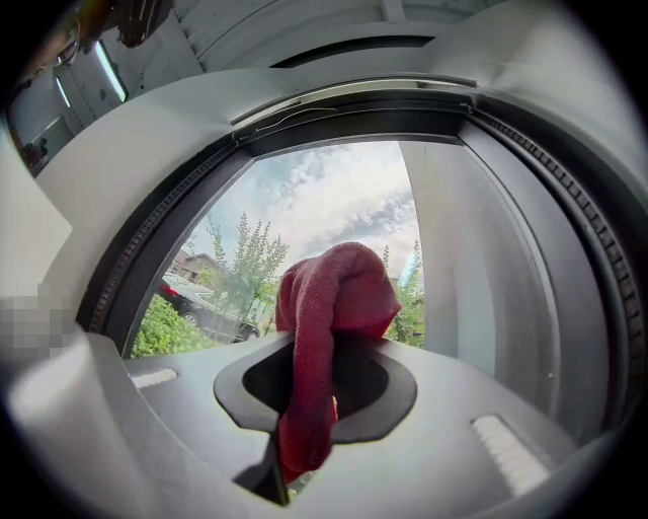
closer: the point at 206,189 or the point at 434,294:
The point at 206,189
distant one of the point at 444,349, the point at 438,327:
The point at 438,327
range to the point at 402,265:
82.1 inches
